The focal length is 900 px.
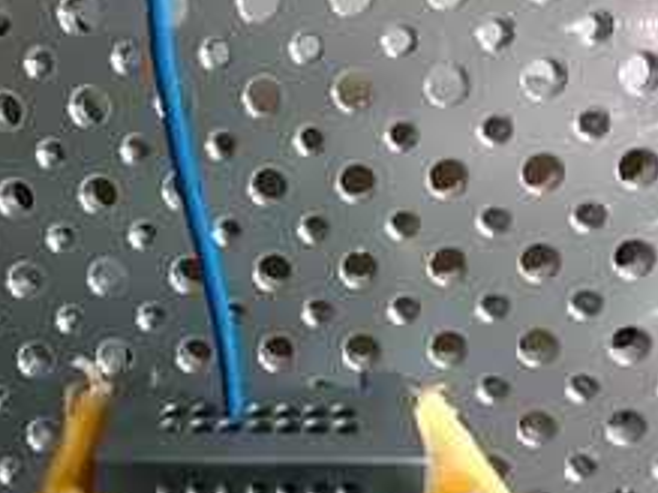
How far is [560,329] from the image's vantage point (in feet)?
0.696

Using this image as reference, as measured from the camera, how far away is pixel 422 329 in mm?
212

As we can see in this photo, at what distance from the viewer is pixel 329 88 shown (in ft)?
0.662

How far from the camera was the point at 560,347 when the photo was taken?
0.213 meters

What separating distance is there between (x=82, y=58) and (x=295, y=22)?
0.048 metres

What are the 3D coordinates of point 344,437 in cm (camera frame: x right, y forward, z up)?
(0.2, 12.0, -2.5)

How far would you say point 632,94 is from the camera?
20.2 cm

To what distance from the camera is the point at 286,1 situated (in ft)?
0.651

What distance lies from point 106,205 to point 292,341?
2.18 inches

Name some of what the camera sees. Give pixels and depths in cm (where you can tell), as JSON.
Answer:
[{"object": "blue cable", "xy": [184, 142]}, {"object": "connector", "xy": [250, 443], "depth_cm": 11.7}]

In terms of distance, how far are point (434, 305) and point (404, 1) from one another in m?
0.067

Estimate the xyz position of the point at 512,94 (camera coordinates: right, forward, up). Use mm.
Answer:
(39, 202, 32)

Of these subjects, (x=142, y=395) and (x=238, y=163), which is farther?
(x=238, y=163)

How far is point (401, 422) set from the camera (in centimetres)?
12.4

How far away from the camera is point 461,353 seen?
0.215 meters

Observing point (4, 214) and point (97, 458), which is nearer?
point (97, 458)
